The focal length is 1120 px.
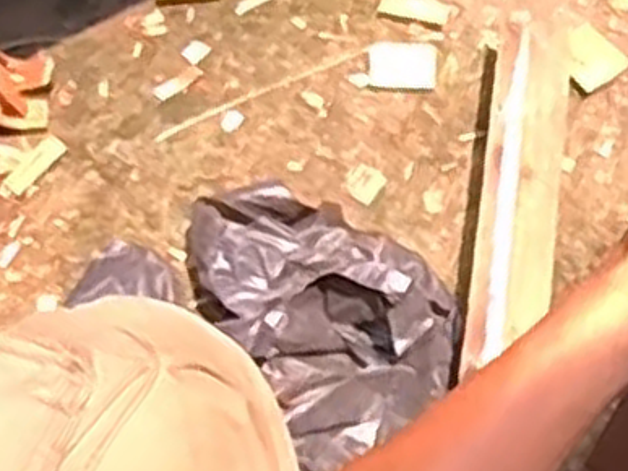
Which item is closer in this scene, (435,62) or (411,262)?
(411,262)

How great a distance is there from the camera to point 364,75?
3.277ft

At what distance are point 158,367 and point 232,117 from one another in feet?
2.069

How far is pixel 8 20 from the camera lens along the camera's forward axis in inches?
40.75

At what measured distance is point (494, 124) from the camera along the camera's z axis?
923 mm

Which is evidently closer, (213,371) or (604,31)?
(213,371)

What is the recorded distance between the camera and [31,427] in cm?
36.3

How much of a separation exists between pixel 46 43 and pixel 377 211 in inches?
13.50

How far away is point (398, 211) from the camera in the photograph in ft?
3.088

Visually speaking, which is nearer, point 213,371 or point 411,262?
point 213,371

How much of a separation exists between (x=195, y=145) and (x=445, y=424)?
607 mm

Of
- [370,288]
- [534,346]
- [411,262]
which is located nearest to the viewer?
[534,346]

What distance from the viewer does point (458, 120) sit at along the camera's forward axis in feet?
3.206

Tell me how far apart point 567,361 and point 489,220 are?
469 mm

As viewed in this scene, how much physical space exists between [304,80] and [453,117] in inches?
5.37

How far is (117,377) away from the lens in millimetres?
364

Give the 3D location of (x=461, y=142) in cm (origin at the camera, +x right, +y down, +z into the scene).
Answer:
(12.8, -8.1, 96.7)

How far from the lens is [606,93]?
985 millimetres

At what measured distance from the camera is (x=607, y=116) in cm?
97.6

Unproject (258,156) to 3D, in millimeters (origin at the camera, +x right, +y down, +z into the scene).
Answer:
(-47, -68, 969)

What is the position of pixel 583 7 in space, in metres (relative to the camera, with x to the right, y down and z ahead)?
(0.248, -0.210, 1.029)

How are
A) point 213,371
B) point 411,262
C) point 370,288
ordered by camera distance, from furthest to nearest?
point 411,262
point 370,288
point 213,371

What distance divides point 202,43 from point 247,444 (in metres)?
0.679
